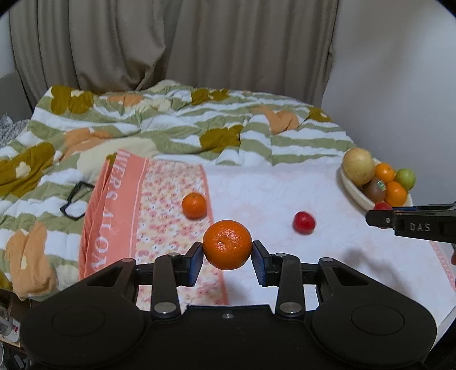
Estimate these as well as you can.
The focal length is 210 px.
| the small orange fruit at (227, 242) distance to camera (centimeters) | 13.9 |
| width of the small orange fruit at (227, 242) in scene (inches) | 1.3 |
